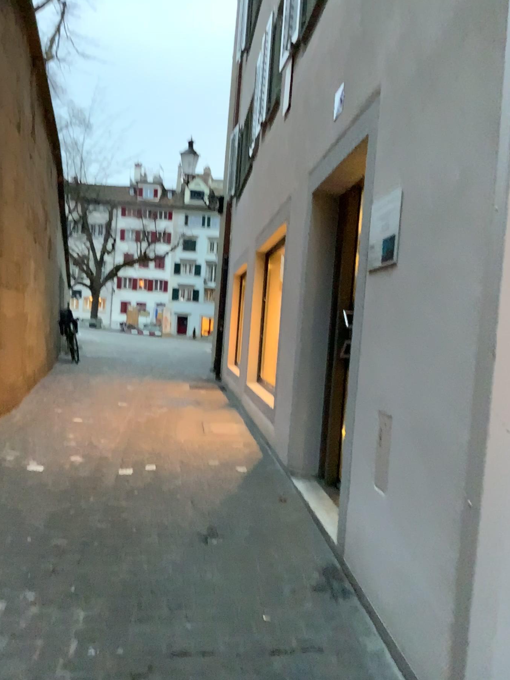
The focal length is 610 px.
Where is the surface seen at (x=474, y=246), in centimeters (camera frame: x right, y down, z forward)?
(64, -27, 178)

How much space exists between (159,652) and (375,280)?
5.57 feet

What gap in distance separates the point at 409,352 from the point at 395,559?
0.76 meters

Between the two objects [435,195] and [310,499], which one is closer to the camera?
[435,195]

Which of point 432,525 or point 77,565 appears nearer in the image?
point 432,525

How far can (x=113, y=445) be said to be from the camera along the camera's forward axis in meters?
4.71

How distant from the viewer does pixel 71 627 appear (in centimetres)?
226

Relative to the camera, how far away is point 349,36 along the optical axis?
3.46 meters

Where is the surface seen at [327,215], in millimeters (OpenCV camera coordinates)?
(524, -904, 4414)

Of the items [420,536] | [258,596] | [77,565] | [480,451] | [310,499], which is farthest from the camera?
[310,499]

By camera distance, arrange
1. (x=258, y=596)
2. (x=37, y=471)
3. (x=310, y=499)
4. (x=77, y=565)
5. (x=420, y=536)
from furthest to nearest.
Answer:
(x=37, y=471), (x=310, y=499), (x=77, y=565), (x=258, y=596), (x=420, y=536)

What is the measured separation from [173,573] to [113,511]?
882 millimetres

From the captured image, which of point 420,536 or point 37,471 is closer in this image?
point 420,536

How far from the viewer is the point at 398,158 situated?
2.51m

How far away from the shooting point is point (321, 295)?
4355 millimetres

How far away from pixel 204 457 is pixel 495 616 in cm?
326

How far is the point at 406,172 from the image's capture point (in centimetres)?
241

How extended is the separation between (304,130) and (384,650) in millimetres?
3649

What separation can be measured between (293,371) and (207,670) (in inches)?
104

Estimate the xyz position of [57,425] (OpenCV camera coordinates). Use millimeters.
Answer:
(-1605, 696, 4921)

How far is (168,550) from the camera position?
2.95m

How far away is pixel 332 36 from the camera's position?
4.01 m

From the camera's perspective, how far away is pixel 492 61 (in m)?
1.73
